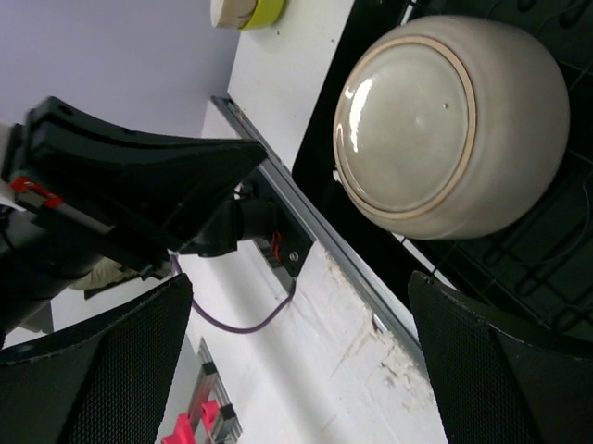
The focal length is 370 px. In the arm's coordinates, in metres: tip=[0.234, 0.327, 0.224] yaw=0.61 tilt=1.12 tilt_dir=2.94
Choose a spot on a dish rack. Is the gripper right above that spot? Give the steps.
Dish rack: pixel (530, 270)
Where the gripper would land: (465, 238)
Error right in the image: about 0.012 m
Error up in the image: about -0.028 m
Image right, in the arm's axes = (cos(yaw), sin(yaw)) = (cos(0.61), sin(0.61)) = (0.820, 0.573)
Image up, in the arm's axes = (-sin(yaw), cos(yaw)) = (-0.573, 0.820)
Move = error right * image right + error up * image up = 0.012 * (0.820, 0.573) + (-0.028) * (-0.573, 0.820) = (0.026, -0.016) m
Goal = tip + move = (0.234, 0.327) + (0.026, -0.016) = (0.260, 0.311) m
Distance to move = sqrt(0.026^2 + (-0.016)^2) = 0.031 m
Lined up (within 0.02 m)? 0.031 >= 0.02, so no
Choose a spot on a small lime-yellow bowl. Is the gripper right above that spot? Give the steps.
Small lime-yellow bowl: pixel (256, 22)
Where the gripper would land: (465, 238)
Error right in the image: about -0.340 m
Error up in the image: about 0.231 m
Image right, in the arm's axes = (cos(yaw), sin(yaw)) = (cos(0.61), sin(0.61)) = (0.820, 0.573)
Image up, in the arm's axes = (-sin(yaw), cos(yaw)) = (-0.573, 0.820)
Move = error right * image right + error up * image up = -0.340 * (0.820, 0.573) + 0.231 * (-0.573, 0.820) = (-0.411, -0.005) m
Goal = tip + move = (0.234, 0.327) + (-0.411, -0.005) = (-0.177, 0.322) m
Distance to move = sqrt((-0.411)^2 + (-0.005)^2) = 0.411 m
Lined up (within 0.02 m)? 0.411 >= 0.02, so no
